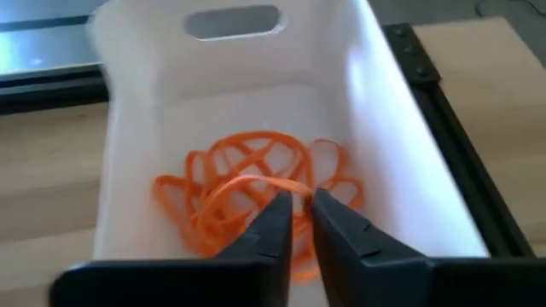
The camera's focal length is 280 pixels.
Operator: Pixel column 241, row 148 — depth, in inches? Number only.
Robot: 7.3
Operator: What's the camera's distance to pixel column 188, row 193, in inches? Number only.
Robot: 6.7
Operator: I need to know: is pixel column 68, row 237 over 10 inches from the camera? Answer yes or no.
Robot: No.
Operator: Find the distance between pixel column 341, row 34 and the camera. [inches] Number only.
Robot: 6.5
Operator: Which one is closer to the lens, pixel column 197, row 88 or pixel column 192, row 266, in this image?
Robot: pixel column 192, row 266
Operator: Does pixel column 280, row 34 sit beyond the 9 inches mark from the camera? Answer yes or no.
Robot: No.
